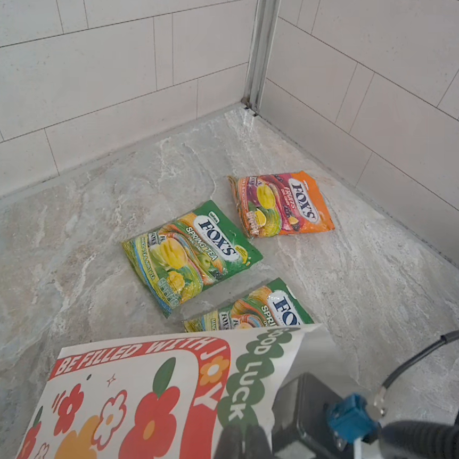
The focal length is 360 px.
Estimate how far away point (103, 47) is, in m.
0.553
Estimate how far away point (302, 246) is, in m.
0.588
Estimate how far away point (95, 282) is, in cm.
49.4
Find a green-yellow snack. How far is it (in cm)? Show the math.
Location: (195, 251)
Edges: (142, 281), (233, 225)
Size in the image = sqrt((233 - 142)^2 + (281 - 225)^2) = 107 px
Real size ≈ 16.3 cm
Distance from the camera = focal length * real size / size in the image = 360 * 16.3 / 107 = 54.8 cm
